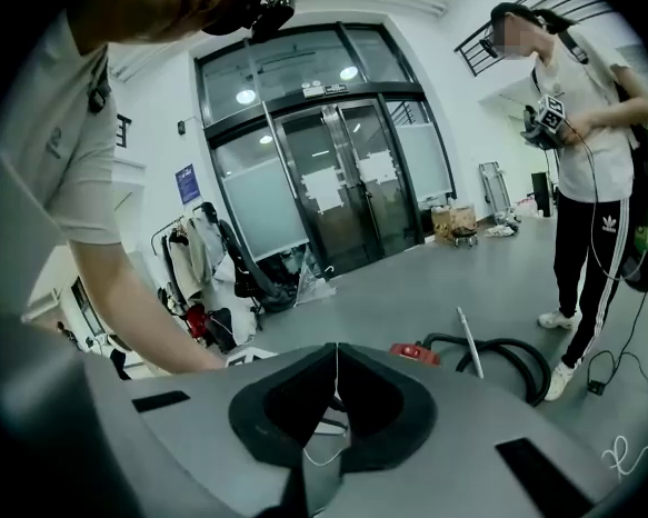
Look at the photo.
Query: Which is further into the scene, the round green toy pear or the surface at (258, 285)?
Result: Not in frame.
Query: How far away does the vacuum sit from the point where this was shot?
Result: 1.4 ft.
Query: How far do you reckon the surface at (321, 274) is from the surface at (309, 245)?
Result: 1.5 ft.
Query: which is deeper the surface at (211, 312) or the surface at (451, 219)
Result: The surface at (451, 219).
